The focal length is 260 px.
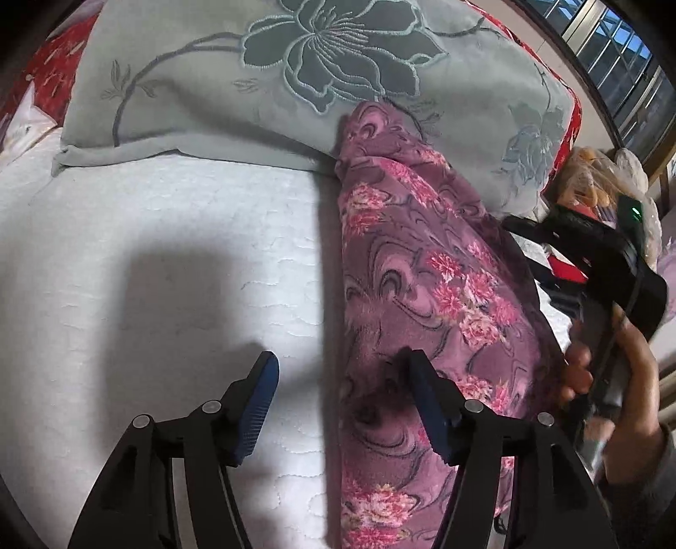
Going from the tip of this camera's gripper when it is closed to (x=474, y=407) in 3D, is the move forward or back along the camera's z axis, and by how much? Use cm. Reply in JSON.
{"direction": "back", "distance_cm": 5.7}

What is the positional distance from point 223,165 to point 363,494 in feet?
0.908

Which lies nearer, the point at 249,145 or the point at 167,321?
the point at 167,321

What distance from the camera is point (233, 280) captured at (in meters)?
0.159

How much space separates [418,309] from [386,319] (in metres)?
0.019

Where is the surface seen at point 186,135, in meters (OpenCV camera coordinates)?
(-0.149, -0.146, 0.191)

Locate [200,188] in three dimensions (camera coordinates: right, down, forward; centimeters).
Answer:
(-11.9, -8.3, 18.9)

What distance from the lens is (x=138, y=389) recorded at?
102 millimetres

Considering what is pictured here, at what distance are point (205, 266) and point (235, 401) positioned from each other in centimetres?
10.7

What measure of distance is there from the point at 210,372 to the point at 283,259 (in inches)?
3.66

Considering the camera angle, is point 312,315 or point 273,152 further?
point 273,152

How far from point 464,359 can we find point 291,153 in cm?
23.5

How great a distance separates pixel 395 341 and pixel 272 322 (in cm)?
7.5

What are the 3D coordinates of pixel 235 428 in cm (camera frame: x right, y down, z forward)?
(-3.3, 4.6, 7.0)

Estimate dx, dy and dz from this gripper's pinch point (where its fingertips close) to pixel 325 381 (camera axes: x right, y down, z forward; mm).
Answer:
(-8, 22, 15)

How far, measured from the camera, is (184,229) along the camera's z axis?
164 millimetres

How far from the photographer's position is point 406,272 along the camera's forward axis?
14.1cm

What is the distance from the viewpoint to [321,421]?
13.1 cm

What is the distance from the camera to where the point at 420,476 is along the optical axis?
3.78 inches

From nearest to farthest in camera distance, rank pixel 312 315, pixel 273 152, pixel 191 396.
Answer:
pixel 191 396 < pixel 312 315 < pixel 273 152

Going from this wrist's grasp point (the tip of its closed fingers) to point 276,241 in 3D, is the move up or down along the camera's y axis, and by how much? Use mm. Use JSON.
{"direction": "up", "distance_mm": 67}

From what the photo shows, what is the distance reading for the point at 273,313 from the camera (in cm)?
15.8

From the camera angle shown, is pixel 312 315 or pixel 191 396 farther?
pixel 312 315

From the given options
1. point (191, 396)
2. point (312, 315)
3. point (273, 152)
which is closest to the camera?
point (191, 396)

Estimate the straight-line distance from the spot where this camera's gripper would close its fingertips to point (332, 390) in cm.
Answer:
3.0

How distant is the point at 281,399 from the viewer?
131 millimetres

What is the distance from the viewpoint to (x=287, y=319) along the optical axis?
6.28 inches
